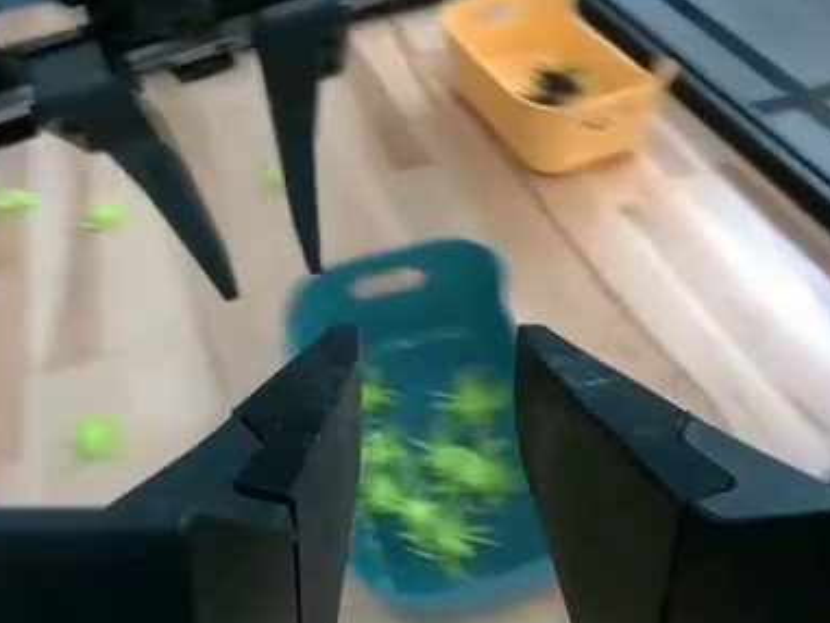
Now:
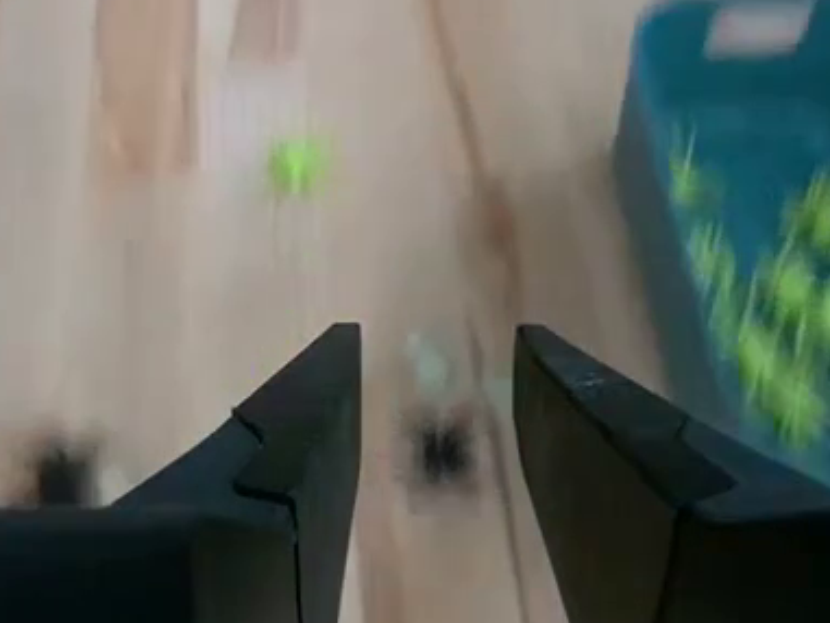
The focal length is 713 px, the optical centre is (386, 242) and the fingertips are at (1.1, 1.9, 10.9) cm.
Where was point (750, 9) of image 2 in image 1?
[371, 273]
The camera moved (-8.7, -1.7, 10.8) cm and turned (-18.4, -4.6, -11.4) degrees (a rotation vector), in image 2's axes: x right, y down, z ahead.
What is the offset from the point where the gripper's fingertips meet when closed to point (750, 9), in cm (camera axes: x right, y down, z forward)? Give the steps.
Same point in image 1: (371, 273)
Lens distortion: small
With the camera's turn undone = (371, 273) rotated by (18.4, 4.6, 11.4) degrees = (446, 42)
Disparity in x = 446 − 750 = -304 px
Pixels from centre = 446 − 386 = 60 px
Depth = (focal length × move right − pixels from centre × move ahead) / disparity = (713 × (-8.7) − 60 × 10.8) / (-304) = (-6203.1 − 648) / (-304) = -6851.1 / (-304) = 22.5 cm
Right of the camera = (x − centre x) × depth / focal length = (750 − 386) × 22.5 / 713 = 11.5 cm
Down from the camera = (y − centre y) × depth / focal length = (9 − 242) × 22.5 / 713 = -7.4 cm
From the fingertips = (right, down, depth) − fingertips = (11.5, -7.4, 22.5) − (1.1, 1.9, 10.9) = (10.4, -9.3, 11.6) cm
Would the fingertips close on that exact spot? no
